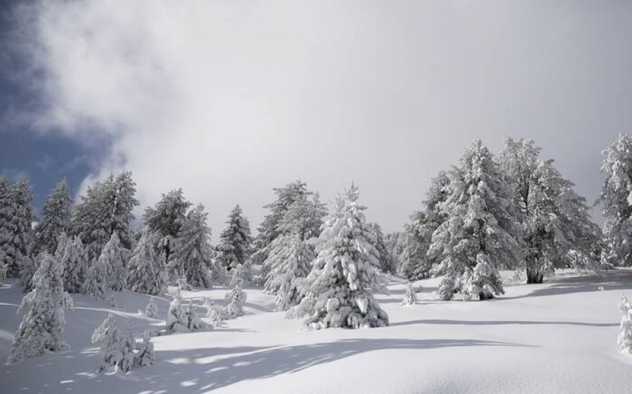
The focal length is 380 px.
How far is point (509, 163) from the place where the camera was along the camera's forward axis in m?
31.3

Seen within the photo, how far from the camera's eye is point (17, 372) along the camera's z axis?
11.1 metres

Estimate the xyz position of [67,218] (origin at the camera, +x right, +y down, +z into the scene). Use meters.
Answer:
(-29.00, 2.50, 44.25)

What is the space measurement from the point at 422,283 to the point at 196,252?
953 inches

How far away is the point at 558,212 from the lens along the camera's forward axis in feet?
92.4

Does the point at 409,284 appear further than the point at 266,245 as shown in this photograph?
No

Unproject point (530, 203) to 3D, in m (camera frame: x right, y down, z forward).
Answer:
(16.28, 0.51, 28.83)

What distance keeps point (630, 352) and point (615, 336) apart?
9.28 feet

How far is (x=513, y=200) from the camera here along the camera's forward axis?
29219 mm

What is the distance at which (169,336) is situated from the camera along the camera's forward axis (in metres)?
15.0

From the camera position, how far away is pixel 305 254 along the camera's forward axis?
2773 cm

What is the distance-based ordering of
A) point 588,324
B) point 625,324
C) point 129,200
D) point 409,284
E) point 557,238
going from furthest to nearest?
point 129,200
point 557,238
point 409,284
point 588,324
point 625,324

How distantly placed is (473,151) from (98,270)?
27.4 meters

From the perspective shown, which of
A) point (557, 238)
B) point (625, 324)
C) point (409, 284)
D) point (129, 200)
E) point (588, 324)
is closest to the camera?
point (625, 324)

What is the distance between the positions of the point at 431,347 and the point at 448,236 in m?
18.2

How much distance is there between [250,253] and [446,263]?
3373 centimetres

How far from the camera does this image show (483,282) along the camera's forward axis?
23.6 meters

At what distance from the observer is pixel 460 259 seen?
83.4 ft

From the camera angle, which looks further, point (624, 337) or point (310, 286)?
point (310, 286)

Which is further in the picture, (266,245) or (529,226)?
(266,245)

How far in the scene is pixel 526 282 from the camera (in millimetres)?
31203

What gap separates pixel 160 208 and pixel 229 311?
1063 inches

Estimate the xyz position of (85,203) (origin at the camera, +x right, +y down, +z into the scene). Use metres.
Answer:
(-26.76, 0.77, 44.06)
